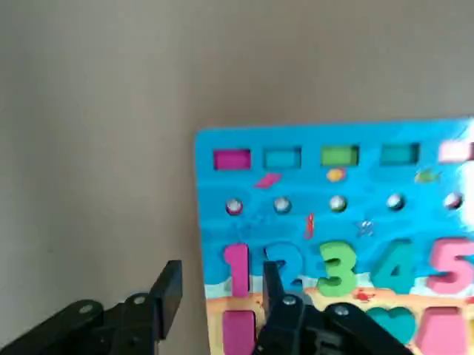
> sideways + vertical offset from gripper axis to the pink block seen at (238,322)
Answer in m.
right: 0.008 / down: 0.050
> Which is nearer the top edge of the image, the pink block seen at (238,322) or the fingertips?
The fingertips.
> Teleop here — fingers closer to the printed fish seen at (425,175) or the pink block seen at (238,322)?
pink block
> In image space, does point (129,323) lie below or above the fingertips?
Below.
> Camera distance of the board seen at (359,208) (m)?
0.180
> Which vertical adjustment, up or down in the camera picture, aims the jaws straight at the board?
up
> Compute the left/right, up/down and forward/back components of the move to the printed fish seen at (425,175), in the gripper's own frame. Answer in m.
right: 0.123 / up: 0.051 / forward: 0.028
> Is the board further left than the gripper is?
Nope.
